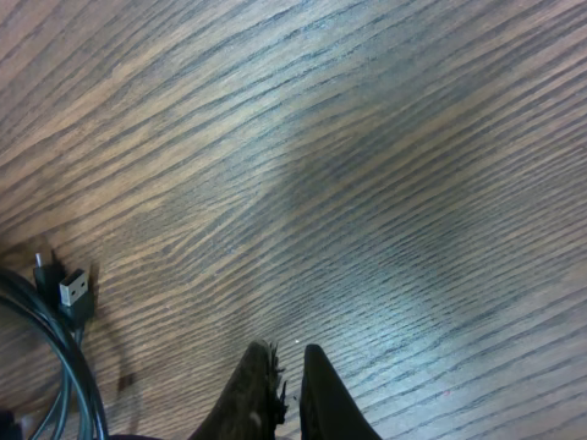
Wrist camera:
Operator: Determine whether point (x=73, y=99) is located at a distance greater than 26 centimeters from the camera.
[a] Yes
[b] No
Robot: b
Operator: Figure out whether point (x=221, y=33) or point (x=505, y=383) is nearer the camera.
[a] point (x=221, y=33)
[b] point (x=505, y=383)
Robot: a
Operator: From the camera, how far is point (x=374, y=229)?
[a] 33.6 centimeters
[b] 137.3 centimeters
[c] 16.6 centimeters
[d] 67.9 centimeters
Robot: c
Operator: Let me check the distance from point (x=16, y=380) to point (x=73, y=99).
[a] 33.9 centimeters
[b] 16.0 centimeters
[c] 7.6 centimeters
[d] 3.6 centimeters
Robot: b
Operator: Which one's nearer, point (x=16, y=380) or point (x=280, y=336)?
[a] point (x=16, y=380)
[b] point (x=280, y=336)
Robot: b
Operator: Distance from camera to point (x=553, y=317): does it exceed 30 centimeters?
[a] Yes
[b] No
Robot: b
